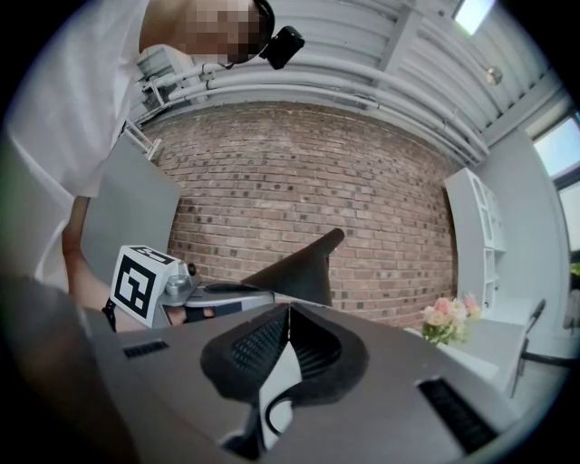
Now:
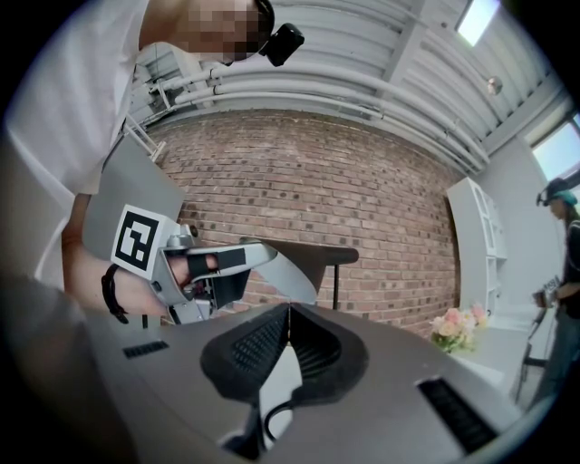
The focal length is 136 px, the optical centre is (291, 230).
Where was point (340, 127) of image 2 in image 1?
[335, 117]
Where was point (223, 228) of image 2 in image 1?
[219, 221]
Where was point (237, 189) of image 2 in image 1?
[232, 183]
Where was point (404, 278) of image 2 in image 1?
[399, 268]
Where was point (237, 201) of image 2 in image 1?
[233, 194]
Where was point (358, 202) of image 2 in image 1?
[352, 192]
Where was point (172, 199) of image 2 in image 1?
[169, 198]
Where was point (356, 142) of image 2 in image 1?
[351, 132]
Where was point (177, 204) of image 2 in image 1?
[174, 201]
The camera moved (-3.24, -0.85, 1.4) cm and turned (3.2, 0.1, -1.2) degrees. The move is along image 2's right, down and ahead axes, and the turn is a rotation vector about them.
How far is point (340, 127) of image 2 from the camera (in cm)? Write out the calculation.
Same point in image 1: (335, 117)
Lens distortion: too large to triangulate
Estimated depth: about 104.8 cm
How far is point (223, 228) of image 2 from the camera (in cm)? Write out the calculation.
Same point in image 1: (219, 221)
Lens distortion: small
With the camera's turn undone = (219, 221) rotated by (-3.2, -0.1, 1.2) degrees = (219, 227)
Parallax in x = 219 - 223 = -4 px, too small to triangulate
Estimated depth: about 73.3 cm
